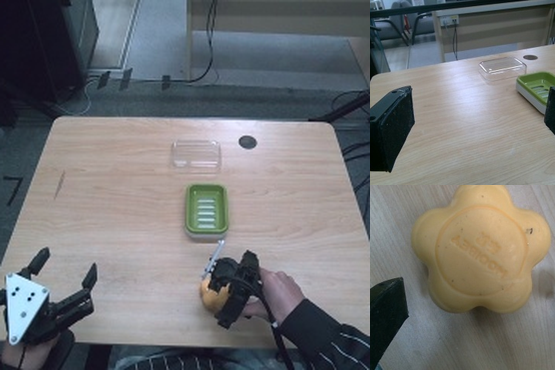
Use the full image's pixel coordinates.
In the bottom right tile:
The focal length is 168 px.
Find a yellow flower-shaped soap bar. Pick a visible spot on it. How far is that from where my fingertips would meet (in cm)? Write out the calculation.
Where the fingertips would meet: at (492, 287), depth: about 11.2 cm
Yellow flower-shaped soap bar: at (480, 250), depth: about 7.1 cm
Ahead = object depth - fingertip depth = 7.1 - 11.2 = -4.1 cm
Right of the fingertips: about -0.8 cm
Down from the fingertips: about -1.8 cm
Total distance = sqrt(ahead^2 + right^2 + down^2) = sqrt((-4.1)^2 + (-0.8)^2 + (-1.8)^2) = 4.5 cm
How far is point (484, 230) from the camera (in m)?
0.07
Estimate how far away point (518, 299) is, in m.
0.08
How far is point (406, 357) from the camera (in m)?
0.12
